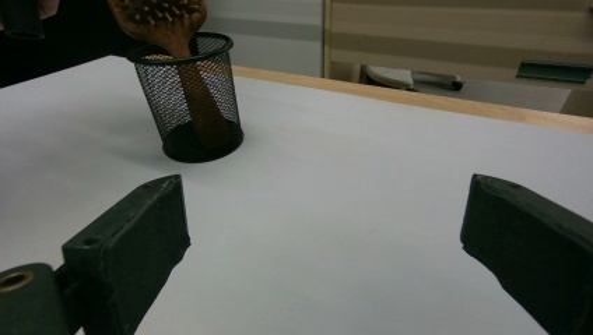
I'd like to know the distance between the cup at (190, 105) and the surface at (383, 112). Round it.
Answer: Around 22 cm.
Estimate how far from the lens the surface at (383, 112) is. Round it.
Answer: Around 36 cm.
I want to know how far the cup at (190, 105) is from the camera. Round it.
Answer: Around 26 cm.
whats closer to the camera the surface at (456, 293) or the surface at (544, 298)
Answer: The surface at (544, 298).
quick check: the surface at (69, 97) or the surface at (185, 30) closer to cam?
Answer: The surface at (185, 30).
